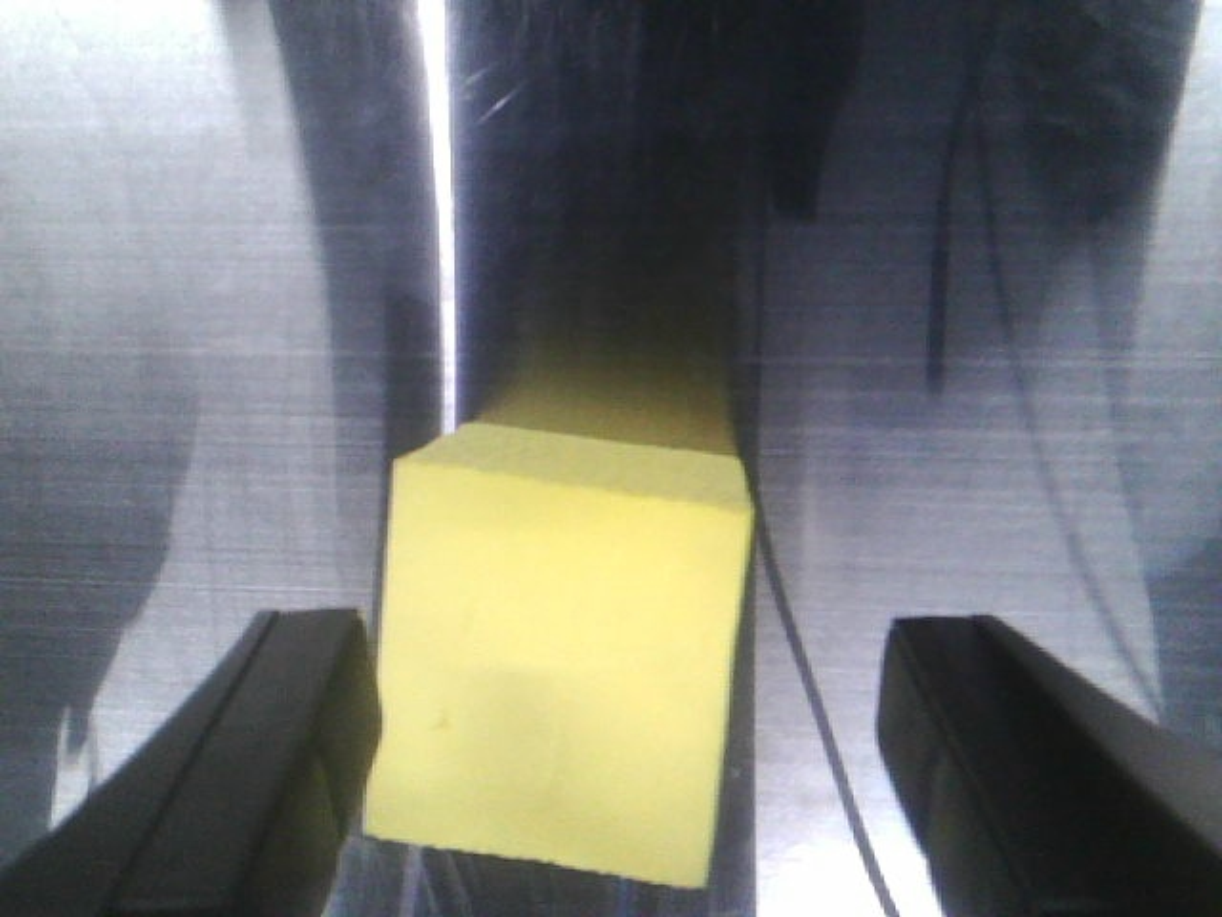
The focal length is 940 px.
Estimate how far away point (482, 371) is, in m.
0.20
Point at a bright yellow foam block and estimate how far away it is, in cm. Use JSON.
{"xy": [562, 600], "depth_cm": 14.5}
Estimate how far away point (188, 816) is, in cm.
7.8
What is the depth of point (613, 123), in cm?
19.0
